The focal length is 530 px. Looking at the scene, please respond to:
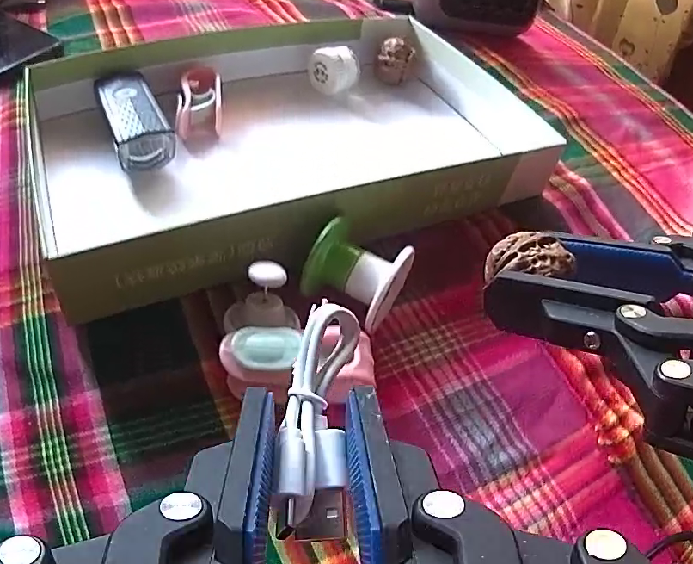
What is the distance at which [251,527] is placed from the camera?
7.5 centimetres

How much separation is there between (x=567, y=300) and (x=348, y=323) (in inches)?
2.45

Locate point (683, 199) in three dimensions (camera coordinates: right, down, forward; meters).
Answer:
(0.232, -0.054, 0.308)

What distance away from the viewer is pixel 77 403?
157mm

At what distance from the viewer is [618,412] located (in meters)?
0.191

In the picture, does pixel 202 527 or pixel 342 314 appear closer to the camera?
pixel 202 527

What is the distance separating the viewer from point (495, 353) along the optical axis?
0.659 ft

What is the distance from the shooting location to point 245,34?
0.272m

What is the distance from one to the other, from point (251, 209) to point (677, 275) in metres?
0.143

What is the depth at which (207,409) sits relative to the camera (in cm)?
16.6

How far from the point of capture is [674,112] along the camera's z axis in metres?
0.408

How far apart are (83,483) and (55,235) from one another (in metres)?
0.105

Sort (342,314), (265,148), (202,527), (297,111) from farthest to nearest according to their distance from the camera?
(297,111)
(265,148)
(342,314)
(202,527)

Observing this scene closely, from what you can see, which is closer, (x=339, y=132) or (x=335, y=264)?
(x=335, y=264)

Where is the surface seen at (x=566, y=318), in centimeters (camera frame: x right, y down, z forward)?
(5.9, 1.0, 13.4)

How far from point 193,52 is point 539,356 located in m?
0.232

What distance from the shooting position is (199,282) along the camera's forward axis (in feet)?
0.610

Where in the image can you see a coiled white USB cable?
[309,424]
